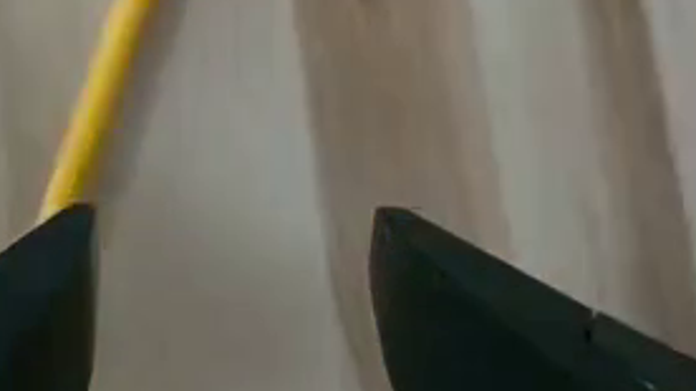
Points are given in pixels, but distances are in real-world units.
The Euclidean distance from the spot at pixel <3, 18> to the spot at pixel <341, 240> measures 4 inches.
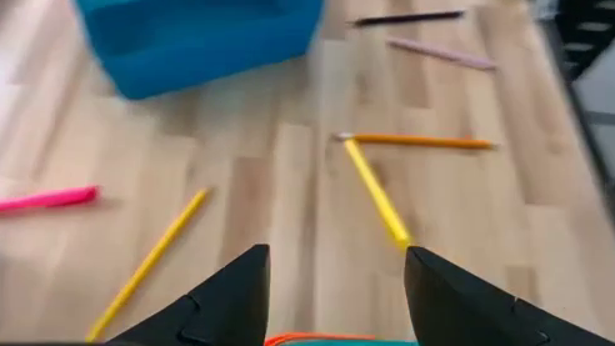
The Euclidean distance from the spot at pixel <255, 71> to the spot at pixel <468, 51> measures 11 inches.
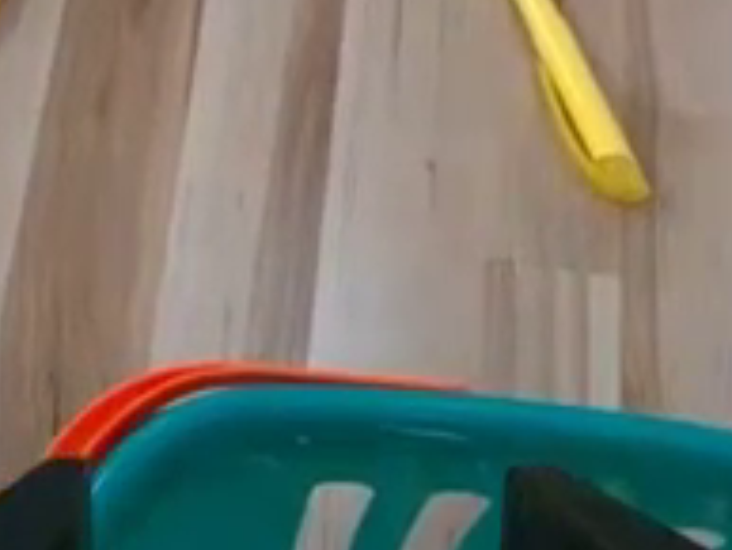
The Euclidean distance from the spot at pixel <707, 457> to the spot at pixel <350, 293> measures 5 inches.
